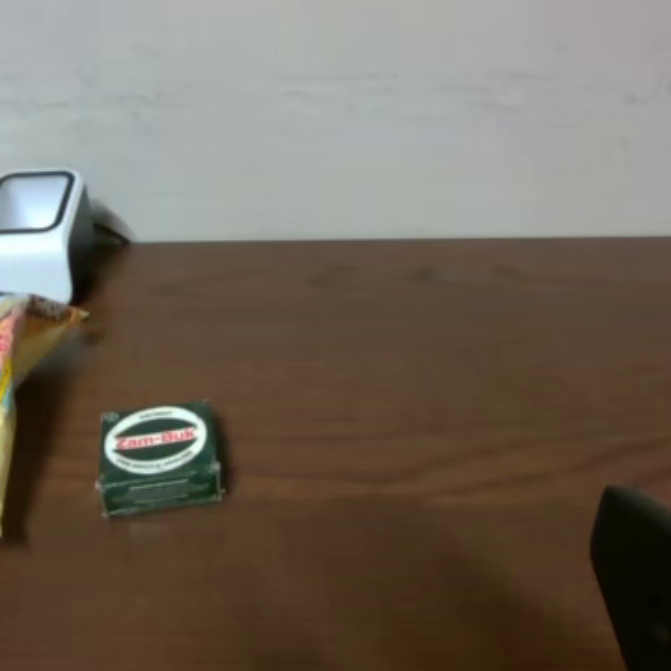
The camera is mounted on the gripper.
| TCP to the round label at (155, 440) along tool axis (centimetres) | 20 |
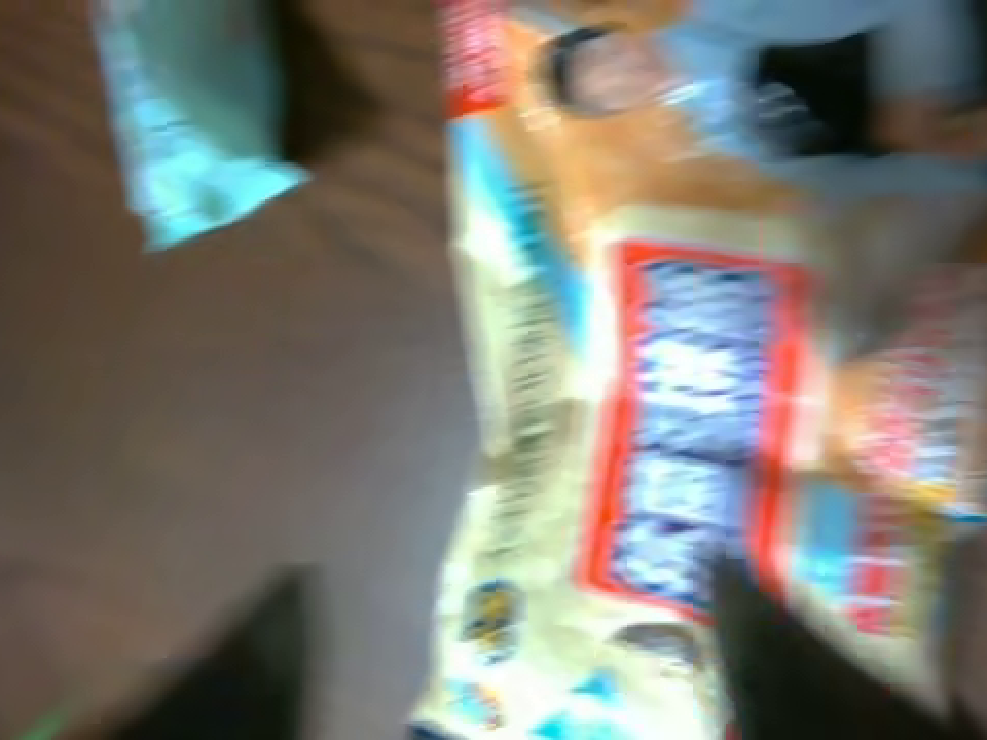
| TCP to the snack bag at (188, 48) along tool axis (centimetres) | 12 |
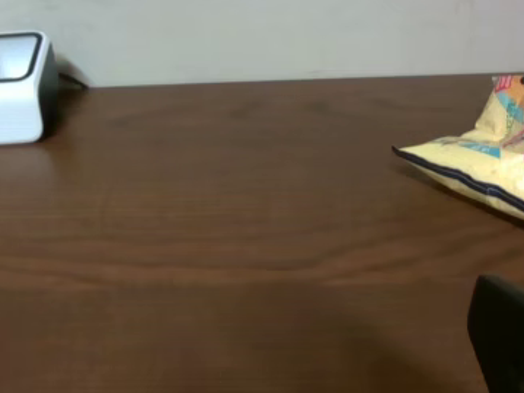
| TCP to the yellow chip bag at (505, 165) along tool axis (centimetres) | 24 |
